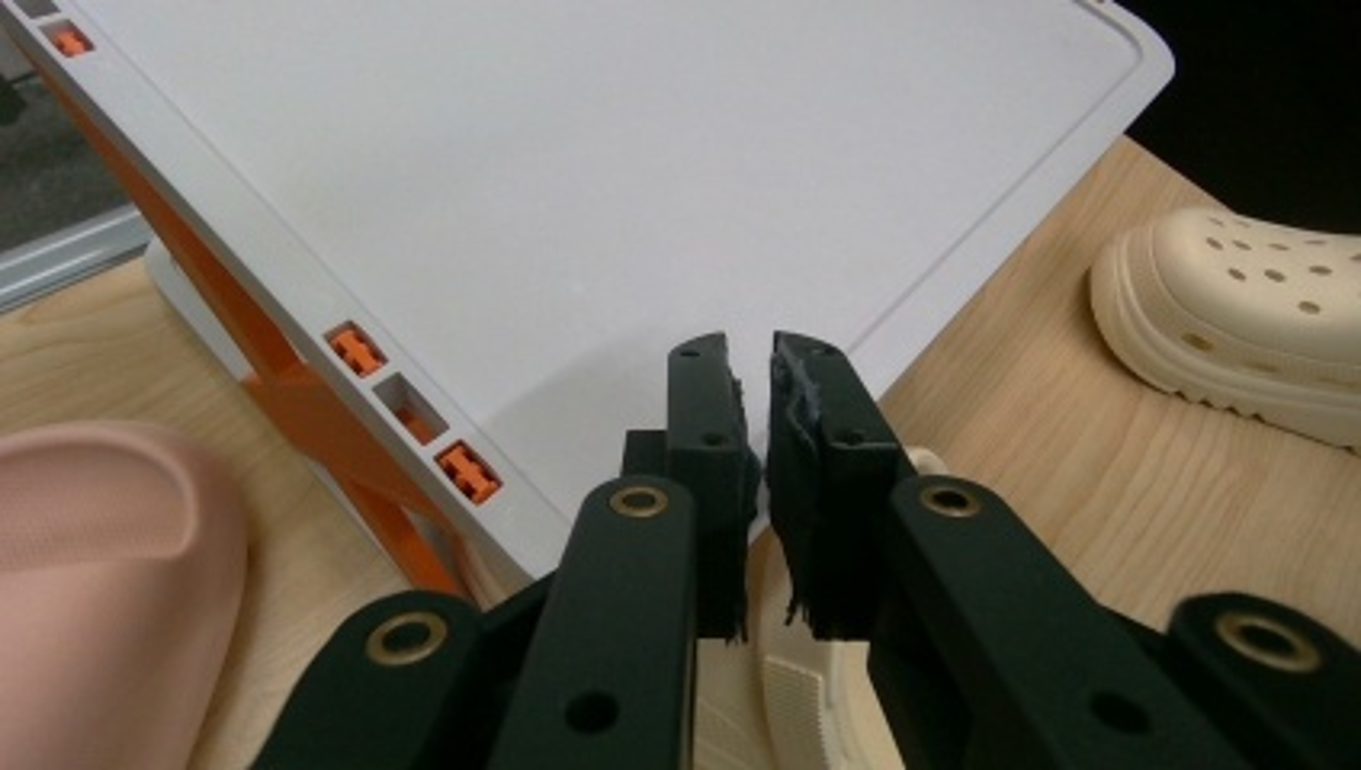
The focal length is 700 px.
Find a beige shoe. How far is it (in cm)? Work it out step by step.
Position in the image: (1227, 293)
Edge pixels: (1217, 406), (1251, 220)
Span in pixels = sqrt((1251 - 1217)^2 + (406 - 220)^2) = 189 px
Real span: about 9.9 cm
Distance from the camera = focal length * real span / span in pixels = 700 * 9.9 / 189 = 36.7 cm
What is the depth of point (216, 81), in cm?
12.7
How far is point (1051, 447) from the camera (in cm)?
34.3
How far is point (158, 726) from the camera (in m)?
0.198
